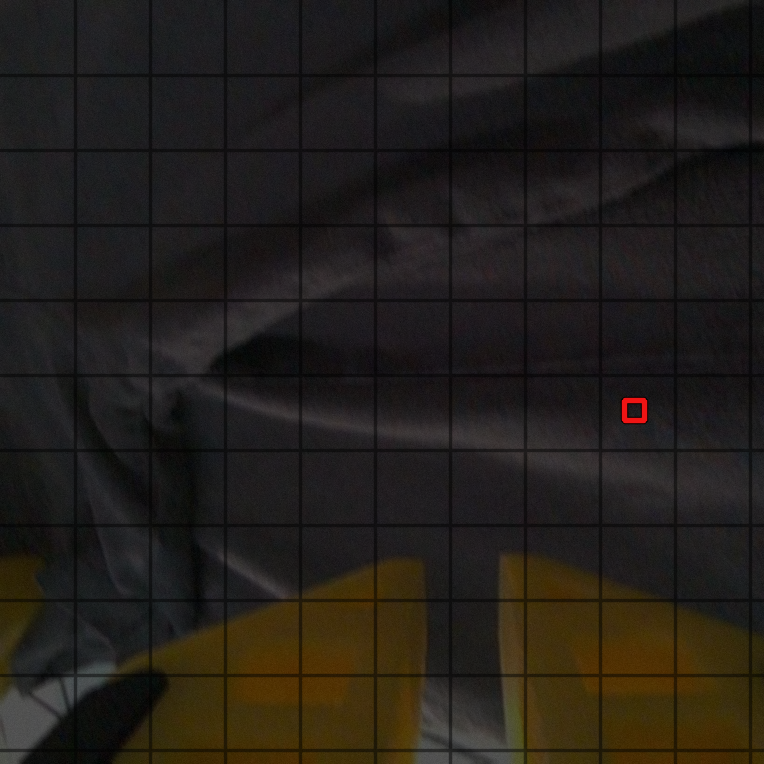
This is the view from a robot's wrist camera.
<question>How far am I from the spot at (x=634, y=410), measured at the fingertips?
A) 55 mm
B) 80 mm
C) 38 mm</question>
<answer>A) 55 mm</answer>
